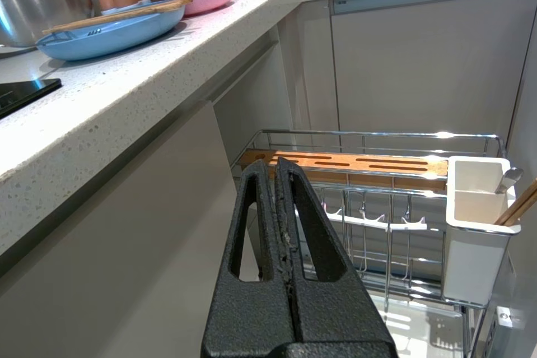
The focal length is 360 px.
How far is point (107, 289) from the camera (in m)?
0.32
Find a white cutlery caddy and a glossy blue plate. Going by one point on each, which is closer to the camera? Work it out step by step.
White cutlery caddy: pixel (478, 239), depth ≈ 46.5 cm
Glossy blue plate: pixel (97, 40), depth ≈ 40.6 cm
Compare the depths: 40.6 < 46.5
Answer: glossy blue plate
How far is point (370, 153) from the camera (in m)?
0.81
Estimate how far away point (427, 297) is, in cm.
80.9
